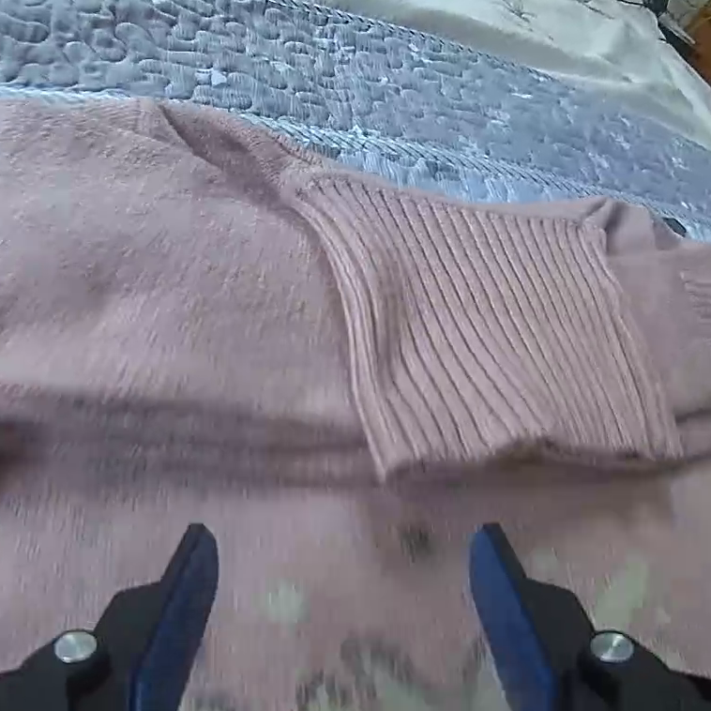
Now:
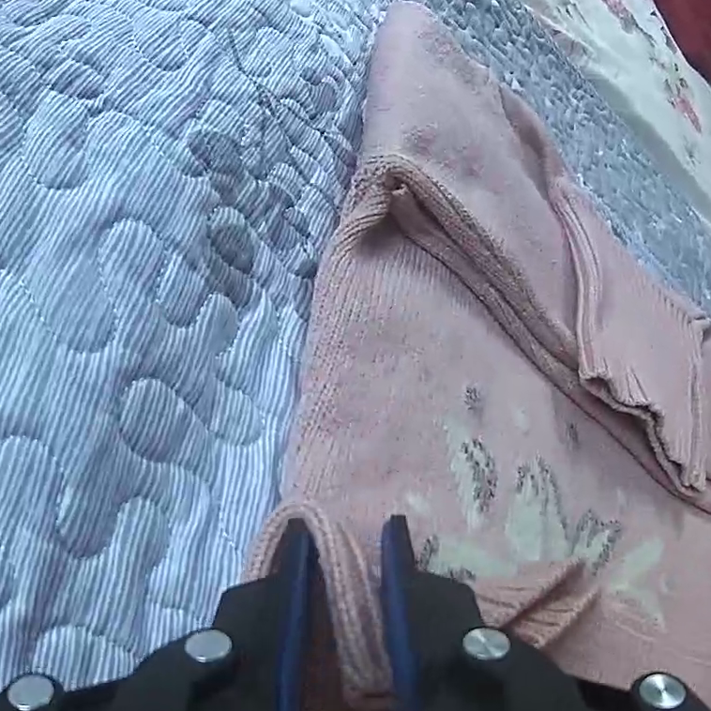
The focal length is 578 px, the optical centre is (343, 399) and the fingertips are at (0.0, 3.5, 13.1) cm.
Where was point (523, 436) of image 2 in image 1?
[296, 632]
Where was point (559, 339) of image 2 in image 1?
[330, 431]
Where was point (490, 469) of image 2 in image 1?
out of view
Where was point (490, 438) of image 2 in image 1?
[228, 677]
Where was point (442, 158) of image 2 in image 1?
[34, 314]
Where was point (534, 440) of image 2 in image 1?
[322, 621]
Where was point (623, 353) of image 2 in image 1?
[453, 380]
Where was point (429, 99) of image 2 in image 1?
[5, 238]
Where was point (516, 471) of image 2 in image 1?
[293, 698]
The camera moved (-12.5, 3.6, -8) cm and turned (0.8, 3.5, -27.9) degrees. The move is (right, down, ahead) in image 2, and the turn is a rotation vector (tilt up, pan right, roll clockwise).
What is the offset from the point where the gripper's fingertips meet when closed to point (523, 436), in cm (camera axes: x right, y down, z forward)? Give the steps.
Same point in image 1: (296, 632)
Lens distortion: noticeable, but triangulation still works here
With the camera's turn undone = (296, 632) rotated by (-0.8, -3.5, 27.9) degrees = (154, 586)
Shift in x = 154 − 523 = -369 px
Pixels from centre = 154 − 343 = -189 px
Depth = (focal length × move right − pixels from centre × move ahead) ÷ shift = (578 × (-12.5) − (-189) × (-8)) ÷ (-369) = (-7225 − 1512) ÷ (-369) = -8737 ÷ (-369) = 23.7 cm
Right of the camera ≈ 7.7 cm
Down from the camera ≈ 1.6 cm
Offset = (right, down, depth) − fingertips = (7.7, 1.6, 23.7) − (0.0, 3.5, 13.1) = (7.7, -1.9, 10.6) cm
Between the fingers? no
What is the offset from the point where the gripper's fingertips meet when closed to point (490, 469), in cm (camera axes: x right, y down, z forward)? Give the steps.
Same point in image 1: out of view, so can't triangulate
Estimated depth ≈ 20.7 cm
Right of the camera ≈ 5.4 cm
Down from the camera ≈ 2.6 cm
Offset = (right, down, depth) − fingertips = (5.4, 2.6, 20.7) − (0.0, 3.5, 13.1) = (5.4, -0.9, 7.6) cm
Between the fingers? no
